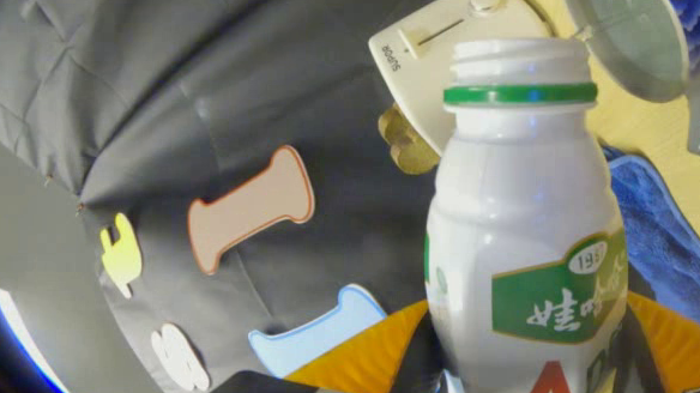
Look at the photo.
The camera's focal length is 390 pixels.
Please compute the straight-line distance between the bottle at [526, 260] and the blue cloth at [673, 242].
It's about 32.9 centimeters.
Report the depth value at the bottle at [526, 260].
Around 8.0 centimeters.
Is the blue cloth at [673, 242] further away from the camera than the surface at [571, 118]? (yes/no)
yes
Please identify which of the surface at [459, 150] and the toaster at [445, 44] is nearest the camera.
The closer one is the surface at [459, 150].
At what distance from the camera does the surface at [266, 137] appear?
It's about 68.8 centimeters away.
